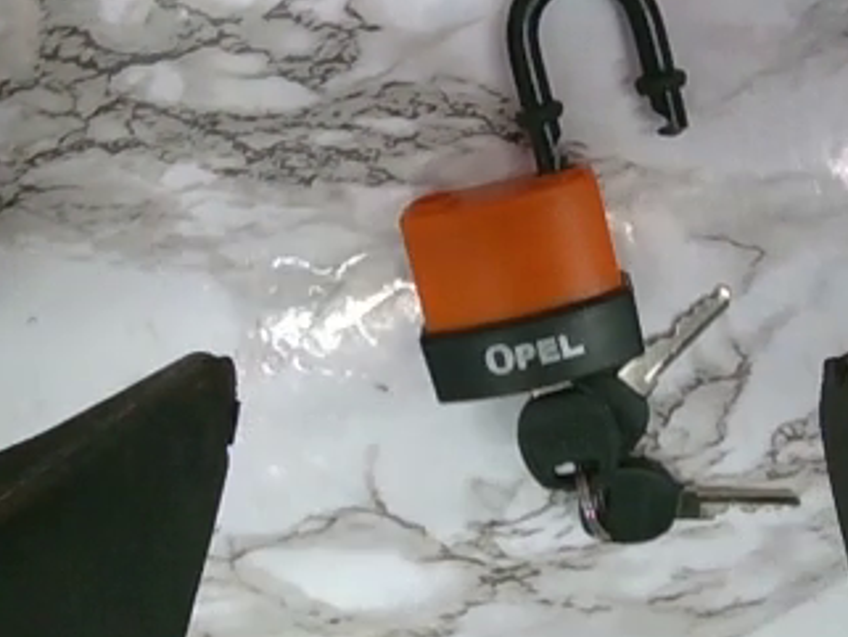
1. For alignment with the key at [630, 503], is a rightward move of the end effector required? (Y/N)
Y
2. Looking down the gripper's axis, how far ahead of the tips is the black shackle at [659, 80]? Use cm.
8.0 cm
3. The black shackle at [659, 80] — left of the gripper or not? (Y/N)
N
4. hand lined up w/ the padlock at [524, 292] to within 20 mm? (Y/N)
N
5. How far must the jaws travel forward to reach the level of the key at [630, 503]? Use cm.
3.0 cm
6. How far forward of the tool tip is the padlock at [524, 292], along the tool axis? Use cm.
4.7 cm
